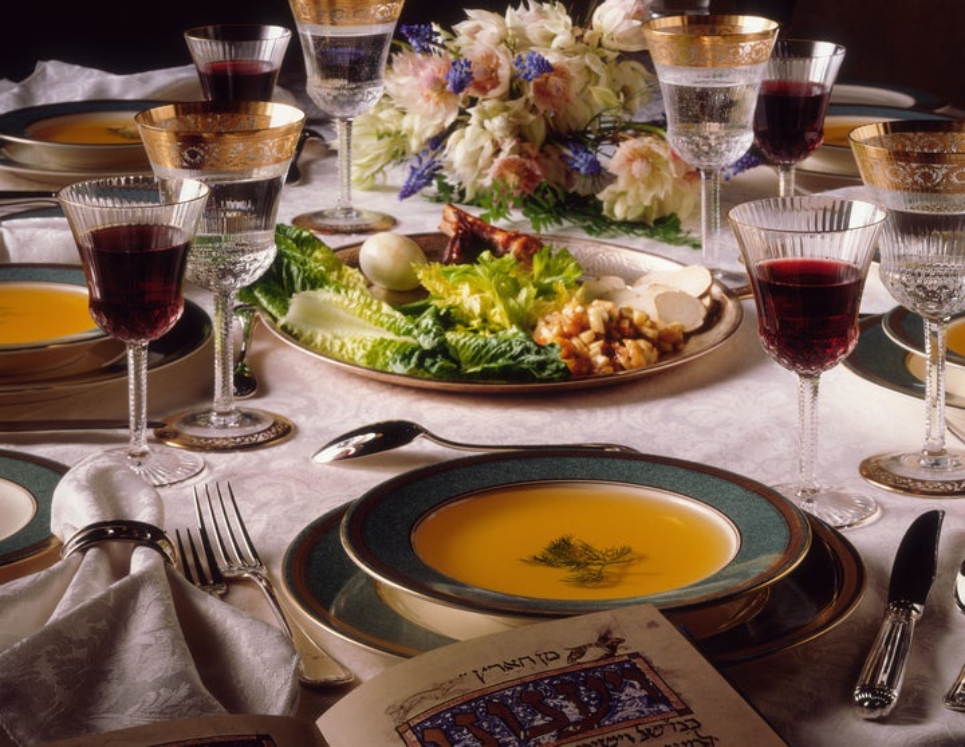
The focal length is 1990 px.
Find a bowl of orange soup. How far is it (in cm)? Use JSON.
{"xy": [570, 534], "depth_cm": 96.9}
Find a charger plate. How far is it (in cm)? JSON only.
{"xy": [408, 639], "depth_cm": 89.2}
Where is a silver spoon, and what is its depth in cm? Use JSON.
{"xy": [409, 433], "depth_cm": 112.4}
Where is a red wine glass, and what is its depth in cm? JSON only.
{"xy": [811, 311], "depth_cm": 104.0}
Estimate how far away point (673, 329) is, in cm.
128.2
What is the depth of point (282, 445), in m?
1.144
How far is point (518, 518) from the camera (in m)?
0.987
